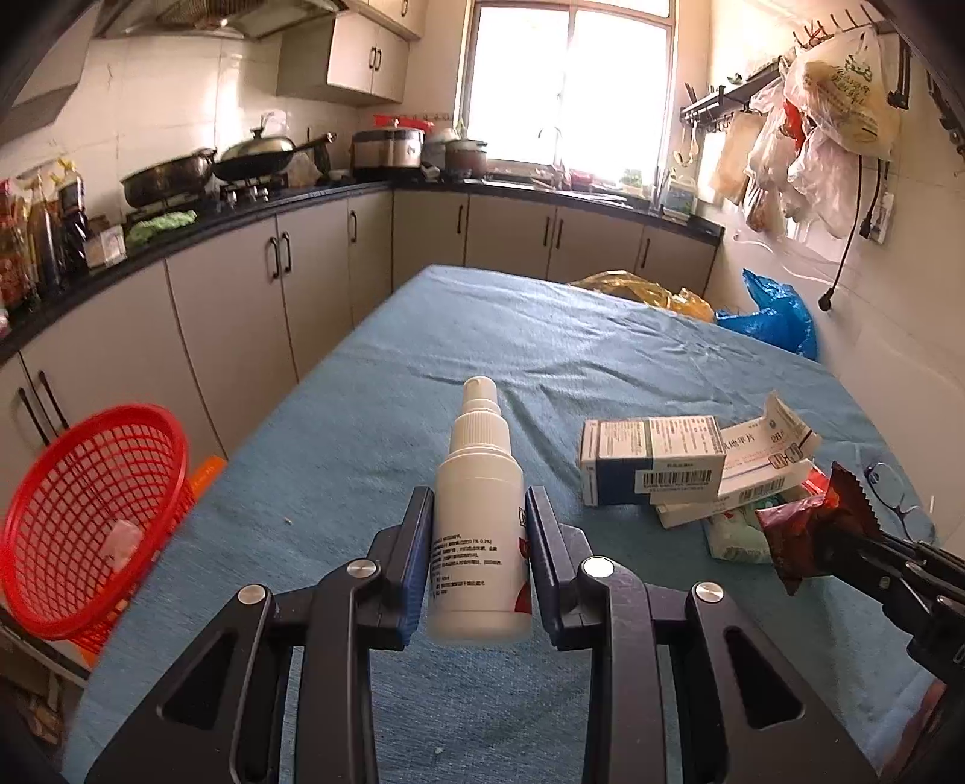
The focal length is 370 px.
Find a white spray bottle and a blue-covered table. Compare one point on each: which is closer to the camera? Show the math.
White spray bottle: pixel (480, 519), depth ≈ 10.0 cm
Blue-covered table: pixel (543, 362), depth ≈ 31.5 cm
Compare the depths: 10.0 < 31.5
Closer: white spray bottle
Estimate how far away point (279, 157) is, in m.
0.906
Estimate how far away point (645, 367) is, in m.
0.332
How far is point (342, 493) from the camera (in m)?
0.182
